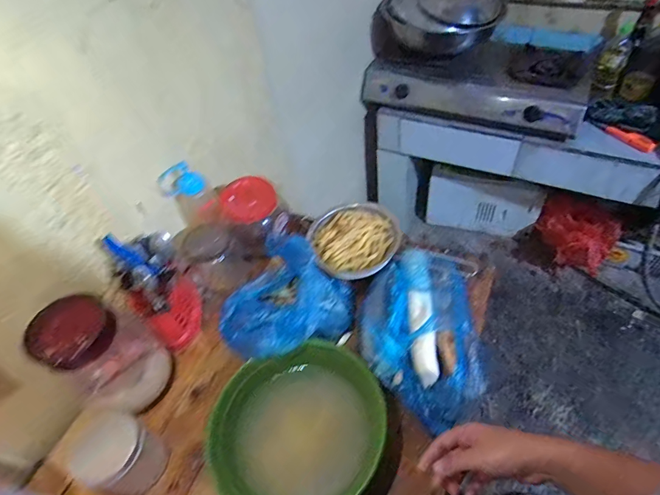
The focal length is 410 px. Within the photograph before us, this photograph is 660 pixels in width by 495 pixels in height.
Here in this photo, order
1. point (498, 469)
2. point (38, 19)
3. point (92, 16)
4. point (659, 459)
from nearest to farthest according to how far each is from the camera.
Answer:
point (498, 469) → point (38, 19) → point (92, 16) → point (659, 459)

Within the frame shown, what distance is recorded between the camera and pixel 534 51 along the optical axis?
1422 mm

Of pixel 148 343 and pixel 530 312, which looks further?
pixel 530 312

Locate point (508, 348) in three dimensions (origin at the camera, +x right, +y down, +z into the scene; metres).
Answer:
(0.658, 0.369, 1.455)

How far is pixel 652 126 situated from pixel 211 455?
1489mm

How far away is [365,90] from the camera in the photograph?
1.510 metres

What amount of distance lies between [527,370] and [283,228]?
1.109 m

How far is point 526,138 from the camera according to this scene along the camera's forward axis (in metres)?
1.300

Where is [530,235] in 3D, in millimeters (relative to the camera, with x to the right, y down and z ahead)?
(895, -53, 1761)

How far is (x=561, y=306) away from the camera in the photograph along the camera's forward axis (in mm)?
1573

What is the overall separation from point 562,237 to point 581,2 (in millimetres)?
883

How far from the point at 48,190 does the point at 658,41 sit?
164.6 cm

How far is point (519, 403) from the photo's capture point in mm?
1357

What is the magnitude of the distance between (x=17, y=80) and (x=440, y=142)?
123.3cm

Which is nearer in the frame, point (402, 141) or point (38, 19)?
point (38, 19)

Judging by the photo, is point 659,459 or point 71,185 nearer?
point 71,185

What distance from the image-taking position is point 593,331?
5.022ft

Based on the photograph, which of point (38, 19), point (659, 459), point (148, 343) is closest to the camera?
point (38, 19)

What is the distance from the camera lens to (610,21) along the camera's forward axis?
136.6 cm

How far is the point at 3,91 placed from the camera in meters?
0.510

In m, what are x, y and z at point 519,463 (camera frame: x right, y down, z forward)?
(0.202, 0.230, 0.421)

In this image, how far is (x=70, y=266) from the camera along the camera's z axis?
0.646 meters

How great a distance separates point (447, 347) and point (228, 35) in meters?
0.710
